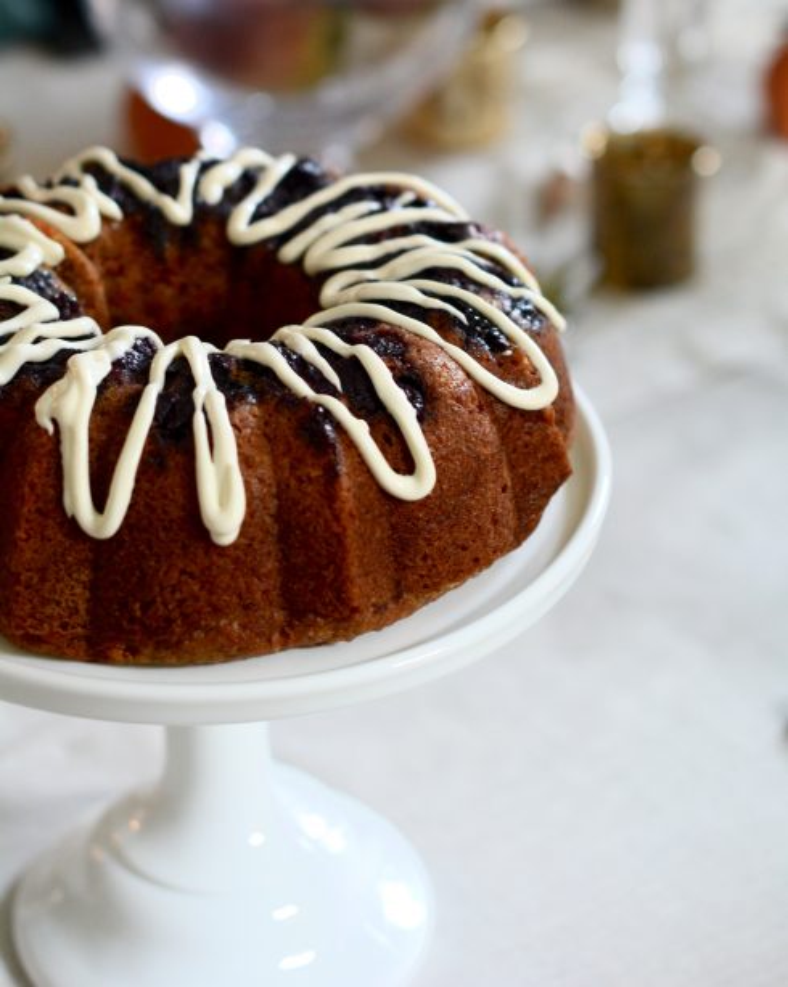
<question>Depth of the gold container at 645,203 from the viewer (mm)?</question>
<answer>Approximately 1099 millimeters</answer>
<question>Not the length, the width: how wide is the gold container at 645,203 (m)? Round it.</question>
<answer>Approximately 0.05 meters</answer>
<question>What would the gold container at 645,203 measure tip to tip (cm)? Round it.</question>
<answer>Approximately 8 centimeters</answer>
